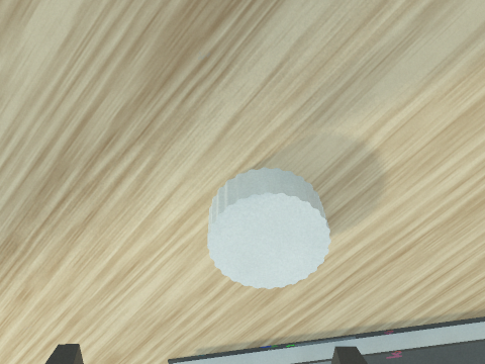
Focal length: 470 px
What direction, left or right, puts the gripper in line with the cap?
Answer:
Right.
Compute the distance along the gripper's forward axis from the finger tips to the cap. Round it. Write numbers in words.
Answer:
Three centimetres.
